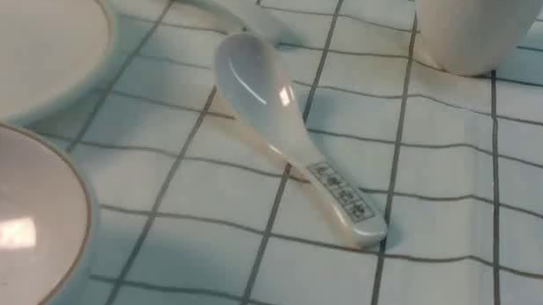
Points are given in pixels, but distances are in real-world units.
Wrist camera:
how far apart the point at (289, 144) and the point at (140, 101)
I get 8.0 cm.
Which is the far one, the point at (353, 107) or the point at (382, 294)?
I'd go with the point at (353, 107).
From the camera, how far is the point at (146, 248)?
31.8 cm or so.
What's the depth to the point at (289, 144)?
That's 36.8 cm.
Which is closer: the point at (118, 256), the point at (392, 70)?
The point at (118, 256), by the look of it.
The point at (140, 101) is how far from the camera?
It's roughly 40.1 cm from the lens.
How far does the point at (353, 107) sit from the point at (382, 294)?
Close to 13.1 cm.
